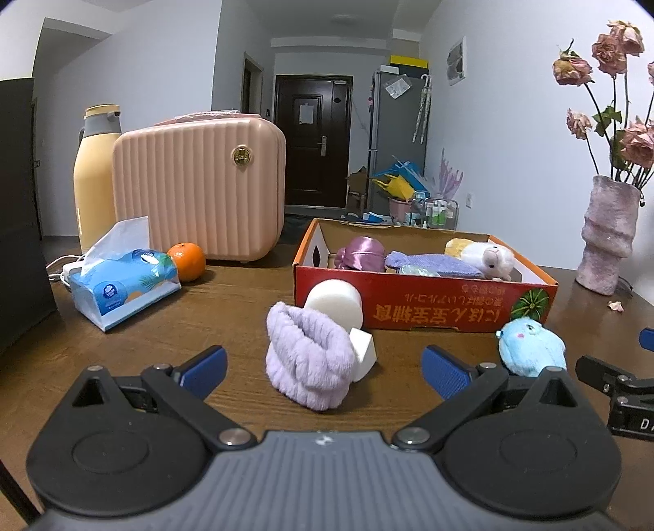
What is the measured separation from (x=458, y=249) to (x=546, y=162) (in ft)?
2.991

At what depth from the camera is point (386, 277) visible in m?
0.305

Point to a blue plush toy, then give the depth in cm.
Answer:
[531,347], 24.3 cm

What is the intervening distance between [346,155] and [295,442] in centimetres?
473.2

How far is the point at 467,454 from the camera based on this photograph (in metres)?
0.050

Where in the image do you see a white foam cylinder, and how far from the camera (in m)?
(335, 302), 0.287 m

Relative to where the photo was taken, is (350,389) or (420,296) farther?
(420,296)

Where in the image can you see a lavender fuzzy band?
[309,360]

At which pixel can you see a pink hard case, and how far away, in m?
(200, 188), 0.429 m

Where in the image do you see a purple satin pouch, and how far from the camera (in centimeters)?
(362, 253), 36.4 centimeters

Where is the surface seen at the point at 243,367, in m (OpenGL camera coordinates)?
(-0.076, -0.087, -0.265)

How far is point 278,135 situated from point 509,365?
44.8 cm

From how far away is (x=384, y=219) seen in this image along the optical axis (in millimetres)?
2753

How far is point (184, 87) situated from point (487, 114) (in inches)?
95.60

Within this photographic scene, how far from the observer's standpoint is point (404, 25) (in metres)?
2.557

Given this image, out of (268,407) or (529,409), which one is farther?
(268,407)

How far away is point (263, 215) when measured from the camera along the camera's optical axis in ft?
1.473

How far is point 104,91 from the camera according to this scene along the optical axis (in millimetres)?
2109

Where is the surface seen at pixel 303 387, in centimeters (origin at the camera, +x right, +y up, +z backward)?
(-1.6, -8.4, -21.4)

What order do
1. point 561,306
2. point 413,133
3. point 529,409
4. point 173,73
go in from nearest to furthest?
1. point 529,409
2. point 561,306
3. point 173,73
4. point 413,133

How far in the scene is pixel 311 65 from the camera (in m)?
3.820

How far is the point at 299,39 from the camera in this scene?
3465 millimetres

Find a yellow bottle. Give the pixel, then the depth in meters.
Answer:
[96,176], 0.437 meters
